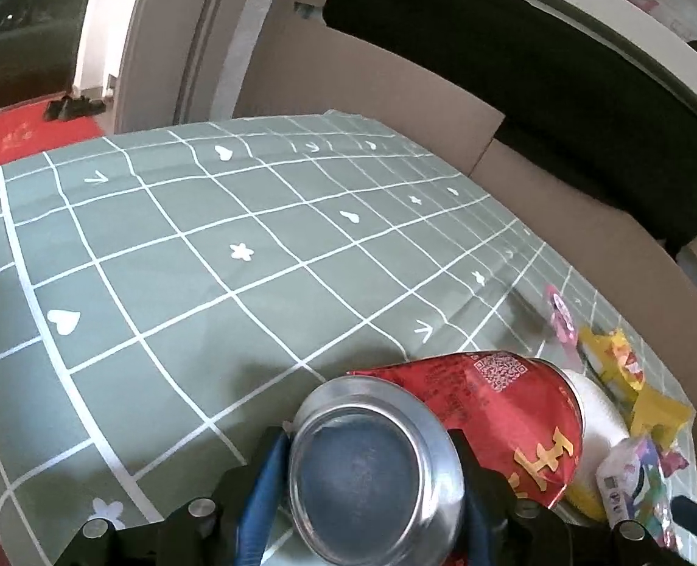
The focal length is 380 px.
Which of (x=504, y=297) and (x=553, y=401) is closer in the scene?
(x=553, y=401)

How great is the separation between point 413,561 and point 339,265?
164 millimetres

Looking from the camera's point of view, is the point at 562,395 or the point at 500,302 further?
the point at 500,302

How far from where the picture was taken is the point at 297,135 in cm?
33.7

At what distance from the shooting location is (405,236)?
27.3 cm

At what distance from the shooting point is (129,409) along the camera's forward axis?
10.6 centimetres

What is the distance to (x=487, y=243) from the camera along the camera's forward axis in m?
0.34

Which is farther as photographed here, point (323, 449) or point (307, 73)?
point (307, 73)

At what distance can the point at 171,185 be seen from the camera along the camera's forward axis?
0.20 m

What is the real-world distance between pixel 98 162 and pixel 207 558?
0.23 metres

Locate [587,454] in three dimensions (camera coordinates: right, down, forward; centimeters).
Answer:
(13.5, 9.2, 16.2)

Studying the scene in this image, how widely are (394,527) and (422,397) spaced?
0.05 metres

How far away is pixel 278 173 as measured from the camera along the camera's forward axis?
0.27 m

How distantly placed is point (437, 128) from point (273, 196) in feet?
1.13

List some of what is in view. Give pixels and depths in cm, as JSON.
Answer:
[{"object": "dented red drink can", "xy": [505, 414], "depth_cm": 11.4}, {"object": "green checked tablecloth", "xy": [167, 266], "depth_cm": 16.0}]

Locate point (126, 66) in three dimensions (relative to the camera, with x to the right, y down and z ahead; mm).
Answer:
(-396, -407, 507)

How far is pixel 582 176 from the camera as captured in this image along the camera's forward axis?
1.259 ft

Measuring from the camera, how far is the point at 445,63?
0.44m
